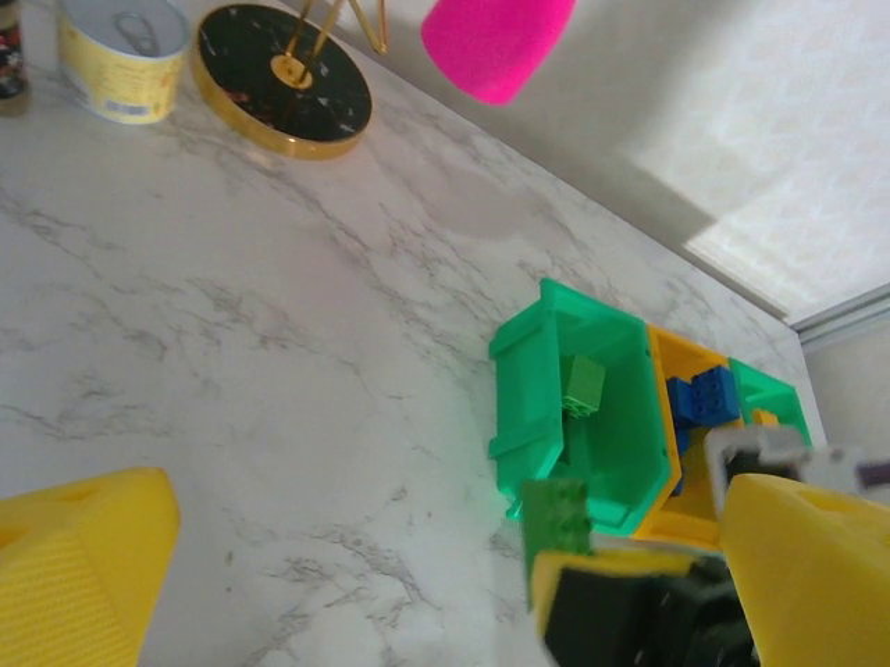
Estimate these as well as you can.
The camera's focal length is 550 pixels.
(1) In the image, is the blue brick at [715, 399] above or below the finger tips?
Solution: Above
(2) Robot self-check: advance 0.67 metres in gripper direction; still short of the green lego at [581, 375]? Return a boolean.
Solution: False
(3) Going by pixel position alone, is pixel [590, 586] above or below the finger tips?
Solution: Below
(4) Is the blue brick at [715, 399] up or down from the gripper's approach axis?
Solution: Down
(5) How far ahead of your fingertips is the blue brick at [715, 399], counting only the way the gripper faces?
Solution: About 0.318 metres
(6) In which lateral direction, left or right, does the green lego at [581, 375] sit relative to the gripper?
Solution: Right
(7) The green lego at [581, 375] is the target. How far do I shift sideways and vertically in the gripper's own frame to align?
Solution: 0.105 metres right, 0.174 metres down
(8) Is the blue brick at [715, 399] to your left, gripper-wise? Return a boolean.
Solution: False
